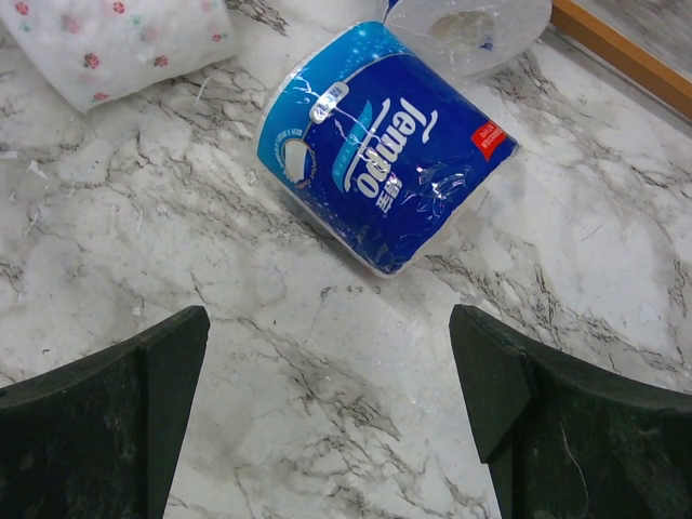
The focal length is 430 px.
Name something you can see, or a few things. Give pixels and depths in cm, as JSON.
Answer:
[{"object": "blue-wrapped roll", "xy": [384, 162], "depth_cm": 20.9}, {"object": "dotted roll", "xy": [119, 39], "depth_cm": 24.6}]

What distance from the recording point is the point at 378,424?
0.939 ft

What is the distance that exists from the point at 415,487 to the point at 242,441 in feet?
0.39

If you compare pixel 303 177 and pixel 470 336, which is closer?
pixel 470 336

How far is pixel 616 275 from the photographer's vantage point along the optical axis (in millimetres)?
303

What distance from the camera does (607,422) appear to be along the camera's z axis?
63mm

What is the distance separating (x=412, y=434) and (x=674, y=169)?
0.28 m

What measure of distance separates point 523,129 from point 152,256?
287 mm

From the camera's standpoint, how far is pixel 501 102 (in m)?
0.32

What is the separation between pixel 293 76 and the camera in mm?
213

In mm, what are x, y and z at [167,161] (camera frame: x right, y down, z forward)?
(-132, -73, 310)

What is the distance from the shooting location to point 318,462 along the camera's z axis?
282 mm

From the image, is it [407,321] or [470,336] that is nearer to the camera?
[470,336]

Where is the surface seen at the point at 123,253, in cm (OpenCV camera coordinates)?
(-15.9, -0.6, 30.0)

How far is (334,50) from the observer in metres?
0.21

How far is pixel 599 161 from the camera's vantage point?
315mm

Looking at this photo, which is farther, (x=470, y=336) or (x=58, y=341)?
(x=58, y=341)

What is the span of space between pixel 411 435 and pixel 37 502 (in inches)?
9.81
